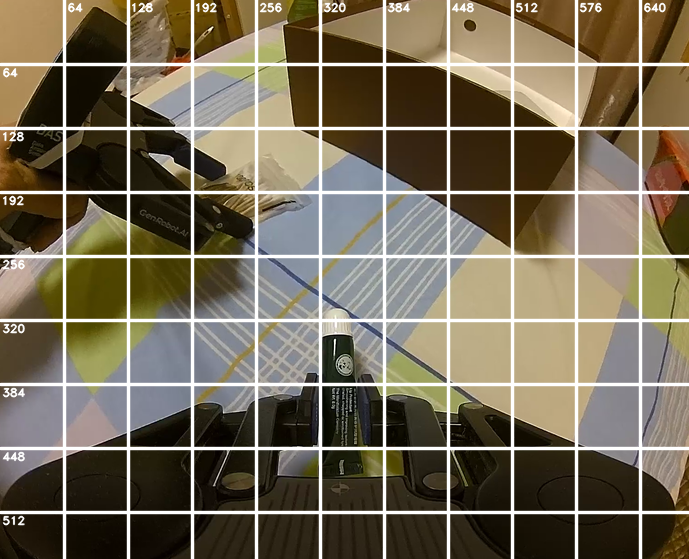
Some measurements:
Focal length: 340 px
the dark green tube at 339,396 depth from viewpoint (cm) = 12.7
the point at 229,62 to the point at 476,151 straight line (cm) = 39.6
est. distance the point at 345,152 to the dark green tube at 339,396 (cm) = 24.1
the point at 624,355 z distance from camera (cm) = 20.8
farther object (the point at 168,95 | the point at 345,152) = point at 168,95
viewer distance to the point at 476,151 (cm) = 21.3
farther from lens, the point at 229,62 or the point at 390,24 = point at 229,62
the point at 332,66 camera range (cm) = 23.2
